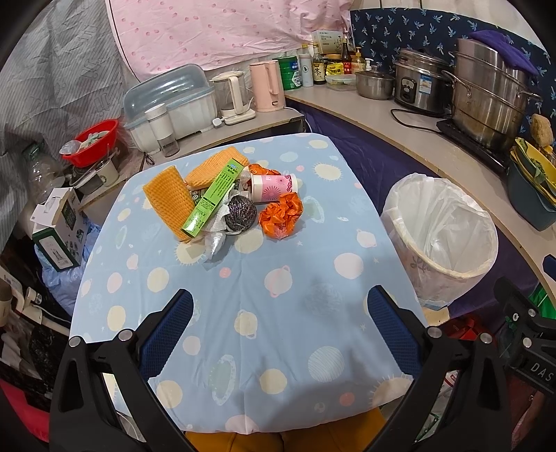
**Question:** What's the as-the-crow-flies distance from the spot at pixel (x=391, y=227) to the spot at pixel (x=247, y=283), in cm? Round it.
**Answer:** 26 cm

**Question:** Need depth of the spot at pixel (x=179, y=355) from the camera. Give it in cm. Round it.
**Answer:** 24 cm

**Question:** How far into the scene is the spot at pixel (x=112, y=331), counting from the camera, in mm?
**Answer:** 258 mm

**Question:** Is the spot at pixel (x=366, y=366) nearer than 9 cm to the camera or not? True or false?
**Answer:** false

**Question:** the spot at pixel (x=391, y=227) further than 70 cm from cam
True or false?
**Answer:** false

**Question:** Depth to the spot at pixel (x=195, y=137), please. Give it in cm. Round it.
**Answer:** 80 cm

